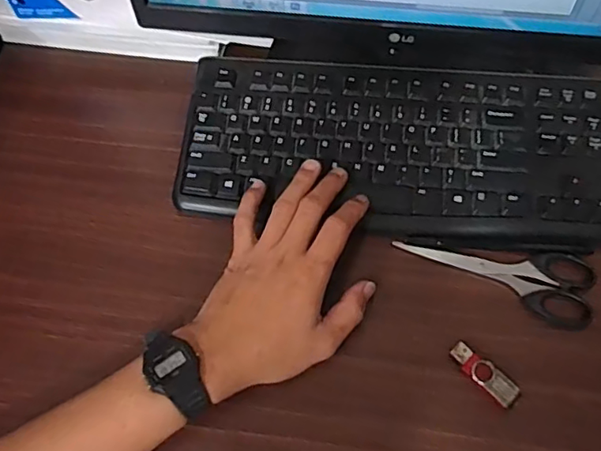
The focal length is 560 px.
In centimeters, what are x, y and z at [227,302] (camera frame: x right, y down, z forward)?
(-5.2, 5.4, 40.0)

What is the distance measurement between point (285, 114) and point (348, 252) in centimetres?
13.3

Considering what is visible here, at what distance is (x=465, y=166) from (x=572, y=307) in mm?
137

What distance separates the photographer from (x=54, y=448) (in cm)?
34.5

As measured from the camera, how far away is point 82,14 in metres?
0.517

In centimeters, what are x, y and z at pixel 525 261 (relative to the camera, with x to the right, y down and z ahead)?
(17.9, 2.9, 44.0)

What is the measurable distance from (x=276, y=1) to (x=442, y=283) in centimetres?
25.8

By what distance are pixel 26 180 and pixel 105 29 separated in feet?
0.536

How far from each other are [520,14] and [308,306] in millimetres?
267

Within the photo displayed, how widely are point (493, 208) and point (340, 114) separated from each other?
0.495 feet

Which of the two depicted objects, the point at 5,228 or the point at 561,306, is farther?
the point at 5,228

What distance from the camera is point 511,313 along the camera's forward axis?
43.1 centimetres

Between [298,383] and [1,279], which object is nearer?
[298,383]

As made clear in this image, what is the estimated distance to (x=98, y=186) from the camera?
1.602 ft

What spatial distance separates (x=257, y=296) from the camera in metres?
0.393

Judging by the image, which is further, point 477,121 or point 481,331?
point 477,121

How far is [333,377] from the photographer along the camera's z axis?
1.366ft

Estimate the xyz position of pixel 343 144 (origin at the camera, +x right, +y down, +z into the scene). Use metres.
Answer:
(0.037, -0.070, 0.472)

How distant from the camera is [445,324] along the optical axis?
0.423 metres

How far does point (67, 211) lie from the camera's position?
1.573 feet

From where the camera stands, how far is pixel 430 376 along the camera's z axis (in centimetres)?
40.8
